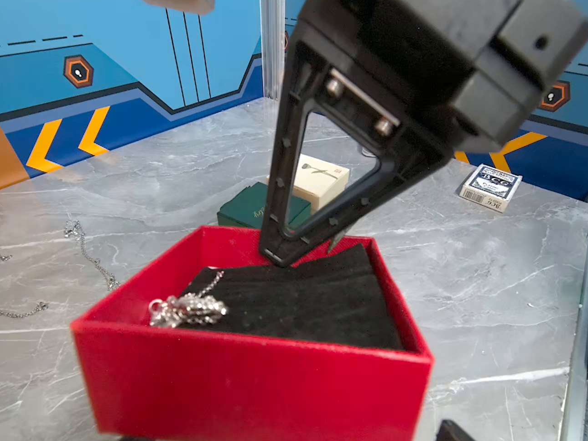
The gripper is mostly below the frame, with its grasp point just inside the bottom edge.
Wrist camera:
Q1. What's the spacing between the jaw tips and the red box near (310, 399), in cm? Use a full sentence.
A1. The Euclidean distance from the gripper fingertips to the red box near (310, 399) is 3.3 centimeters.

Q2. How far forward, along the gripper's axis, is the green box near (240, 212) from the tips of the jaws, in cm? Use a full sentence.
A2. Counting only the direction the gripper points, the green box near (240, 212) is ahead of the jaw tips by 29.6 centimeters.

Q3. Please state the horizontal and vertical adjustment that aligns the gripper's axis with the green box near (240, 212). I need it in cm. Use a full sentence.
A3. The sideways and vertical offset from the gripper's axis to the green box near (240, 212) is 6.8 centimeters to the left and 2.9 centimeters down.

